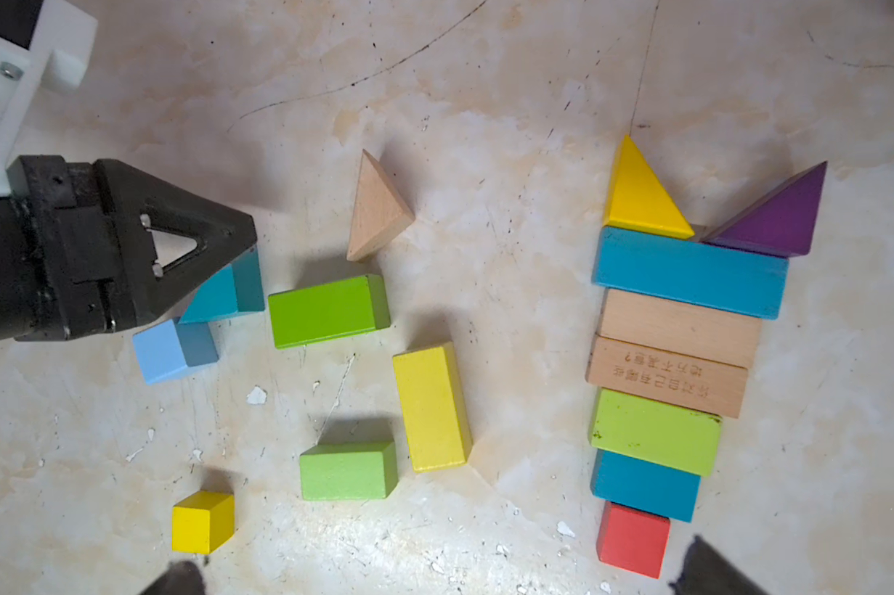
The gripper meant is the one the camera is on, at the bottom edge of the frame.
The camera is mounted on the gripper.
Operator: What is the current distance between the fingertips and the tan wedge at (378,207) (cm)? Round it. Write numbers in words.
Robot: Twenty centimetres
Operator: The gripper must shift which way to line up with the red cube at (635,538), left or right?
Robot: Right
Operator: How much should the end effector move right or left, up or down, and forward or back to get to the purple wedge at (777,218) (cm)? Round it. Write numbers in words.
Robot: Right: sixteen centimetres / up: two centimetres / forward: sixteen centimetres
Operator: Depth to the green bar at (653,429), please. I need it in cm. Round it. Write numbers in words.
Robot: Twenty-five centimetres
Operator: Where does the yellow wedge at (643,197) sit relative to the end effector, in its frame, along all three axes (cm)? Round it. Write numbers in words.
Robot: Right: ten centimetres / up: three centimetres / forward: eighteen centimetres
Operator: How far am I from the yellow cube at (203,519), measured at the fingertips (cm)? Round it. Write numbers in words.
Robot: Twenty-five centimetres
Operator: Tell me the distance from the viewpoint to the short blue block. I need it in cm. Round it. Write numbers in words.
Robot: Twenty-six centimetres
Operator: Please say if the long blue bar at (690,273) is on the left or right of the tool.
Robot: Right
